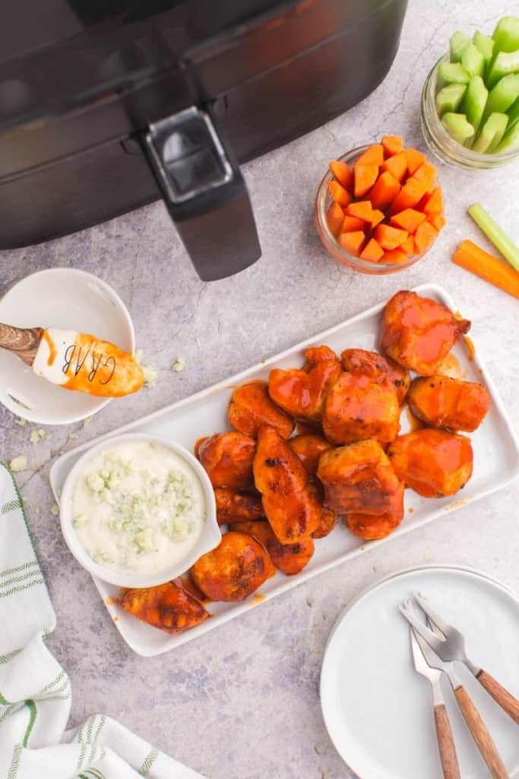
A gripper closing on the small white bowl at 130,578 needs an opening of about 10.3 cm.
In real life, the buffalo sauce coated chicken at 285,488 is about 7.4 cm long.
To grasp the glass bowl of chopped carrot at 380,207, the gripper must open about 8.0 cm.
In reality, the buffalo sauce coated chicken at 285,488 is 3.2 cm wide.
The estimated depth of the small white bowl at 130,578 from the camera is 72.8 cm.
